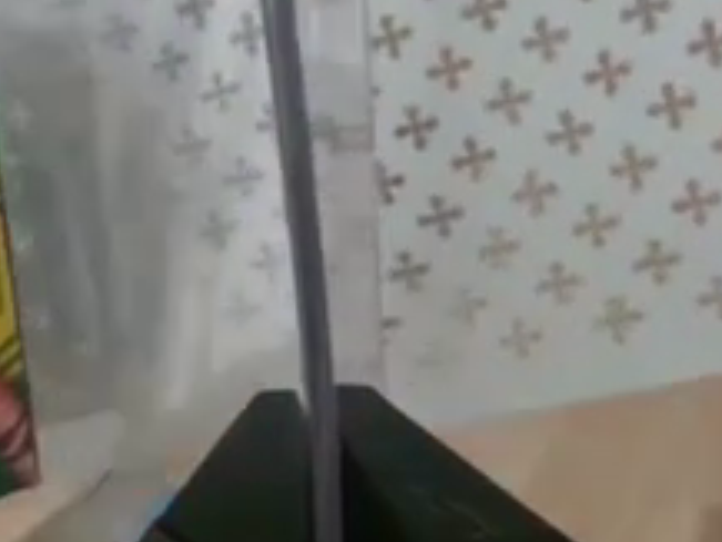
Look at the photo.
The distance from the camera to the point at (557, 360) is 188 millimetres.
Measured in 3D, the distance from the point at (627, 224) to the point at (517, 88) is 28 millimetres.
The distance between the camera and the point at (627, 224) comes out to 181 millimetres.
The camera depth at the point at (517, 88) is 182 millimetres.
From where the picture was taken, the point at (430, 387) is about 195 millimetres away.
